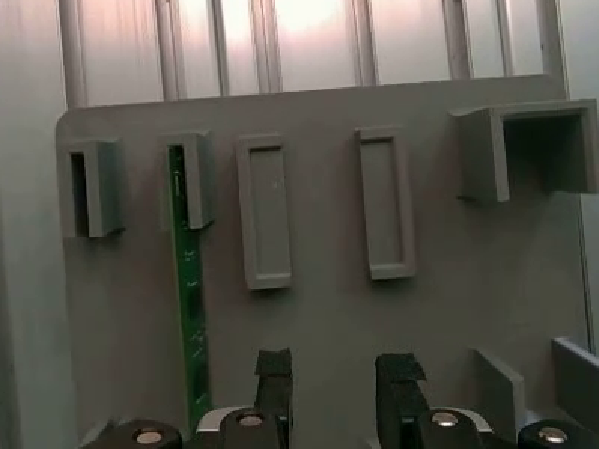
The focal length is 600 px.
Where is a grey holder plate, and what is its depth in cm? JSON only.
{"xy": [378, 261], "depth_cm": 22.9}
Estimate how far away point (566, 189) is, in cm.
22.0
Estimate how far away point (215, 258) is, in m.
0.24
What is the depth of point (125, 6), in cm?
24.6
